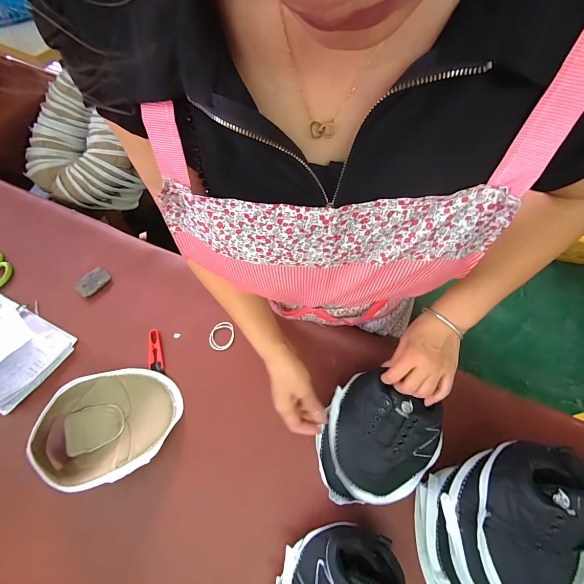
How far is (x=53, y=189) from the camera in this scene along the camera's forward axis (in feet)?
2.85

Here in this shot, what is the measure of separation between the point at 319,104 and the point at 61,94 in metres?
1.08

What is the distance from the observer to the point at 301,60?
0.17 metres

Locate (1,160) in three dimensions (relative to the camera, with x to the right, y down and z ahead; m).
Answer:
(-0.822, -0.371, 0.849)

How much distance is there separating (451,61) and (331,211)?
103 mm

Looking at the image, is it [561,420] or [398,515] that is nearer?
[398,515]

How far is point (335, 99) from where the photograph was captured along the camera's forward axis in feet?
0.61

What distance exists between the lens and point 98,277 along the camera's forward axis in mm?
644

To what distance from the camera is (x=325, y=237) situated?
242 mm

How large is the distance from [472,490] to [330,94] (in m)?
0.51

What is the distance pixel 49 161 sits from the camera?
87.9 centimetres

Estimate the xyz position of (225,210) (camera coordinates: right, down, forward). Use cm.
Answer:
(-5.3, -6.4, 23.7)

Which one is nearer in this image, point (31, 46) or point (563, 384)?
point (31, 46)

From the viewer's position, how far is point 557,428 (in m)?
0.55

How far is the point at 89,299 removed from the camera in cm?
63.4

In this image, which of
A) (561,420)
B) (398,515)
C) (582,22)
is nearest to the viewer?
(582,22)

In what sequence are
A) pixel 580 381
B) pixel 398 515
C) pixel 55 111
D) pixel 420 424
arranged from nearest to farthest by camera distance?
pixel 420 424 < pixel 398 515 < pixel 55 111 < pixel 580 381

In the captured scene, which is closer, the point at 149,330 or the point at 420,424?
the point at 420,424

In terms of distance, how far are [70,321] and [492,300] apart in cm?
75.2

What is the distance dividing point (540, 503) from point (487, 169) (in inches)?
15.81

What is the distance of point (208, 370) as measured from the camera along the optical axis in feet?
1.94

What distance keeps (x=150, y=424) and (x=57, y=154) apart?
84.1cm

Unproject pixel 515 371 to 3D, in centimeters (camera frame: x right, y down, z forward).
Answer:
(95.4, 34.0, 128.3)
